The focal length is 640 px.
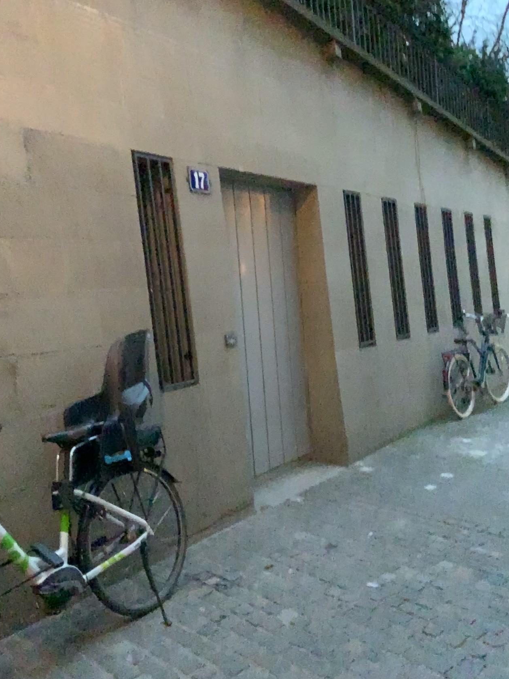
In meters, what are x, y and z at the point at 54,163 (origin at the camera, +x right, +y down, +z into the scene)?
(-1.02, -0.90, 3.25)

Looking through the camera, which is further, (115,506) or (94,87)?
(94,87)

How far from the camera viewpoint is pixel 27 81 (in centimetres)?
314

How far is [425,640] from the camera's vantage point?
2.67 metres

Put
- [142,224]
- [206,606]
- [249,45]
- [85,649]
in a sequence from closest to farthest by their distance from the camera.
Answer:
[85,649] < [206,606] < [142,224] < [249,45]

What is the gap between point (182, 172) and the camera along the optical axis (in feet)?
13.4

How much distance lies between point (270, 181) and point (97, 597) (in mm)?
3243

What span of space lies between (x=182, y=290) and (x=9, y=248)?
4.21 feet

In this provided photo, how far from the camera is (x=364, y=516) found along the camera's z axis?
4097 mm

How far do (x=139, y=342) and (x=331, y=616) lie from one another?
5.42ft

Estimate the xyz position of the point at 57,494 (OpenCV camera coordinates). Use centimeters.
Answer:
(-85, 67, 279)

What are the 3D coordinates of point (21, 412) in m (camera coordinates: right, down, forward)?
(-1.09, 0.34, 3.01)

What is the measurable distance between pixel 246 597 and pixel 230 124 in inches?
122

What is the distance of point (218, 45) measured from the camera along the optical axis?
176 inches

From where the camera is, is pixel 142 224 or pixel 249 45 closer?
pixel 142 224

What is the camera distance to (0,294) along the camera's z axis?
9.66ft

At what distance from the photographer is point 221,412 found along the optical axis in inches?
162

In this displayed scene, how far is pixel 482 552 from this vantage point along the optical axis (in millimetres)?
3481

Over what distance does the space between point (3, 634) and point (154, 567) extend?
0.94m

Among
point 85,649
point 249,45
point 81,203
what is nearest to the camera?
point 85,649

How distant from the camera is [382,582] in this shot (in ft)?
10.4

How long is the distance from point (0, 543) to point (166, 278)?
6.26ft
